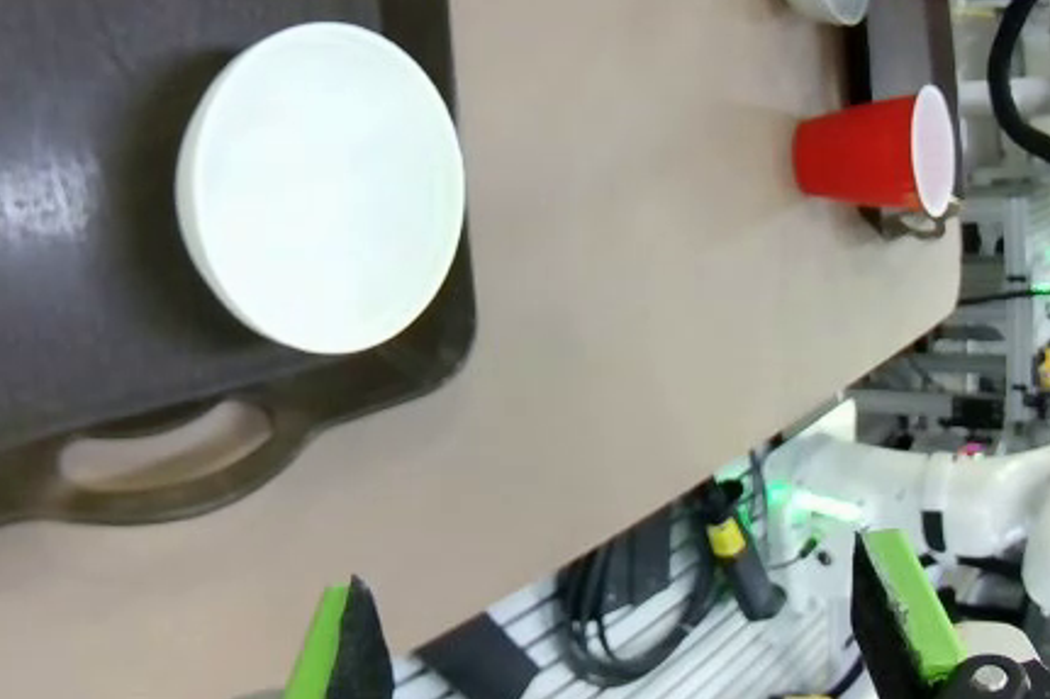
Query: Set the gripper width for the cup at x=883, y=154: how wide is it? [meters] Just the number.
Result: 0.079
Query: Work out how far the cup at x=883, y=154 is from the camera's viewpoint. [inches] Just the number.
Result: 24.5
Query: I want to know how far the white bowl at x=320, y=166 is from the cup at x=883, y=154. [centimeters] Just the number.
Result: 45.9
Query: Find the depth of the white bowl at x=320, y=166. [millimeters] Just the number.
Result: 288
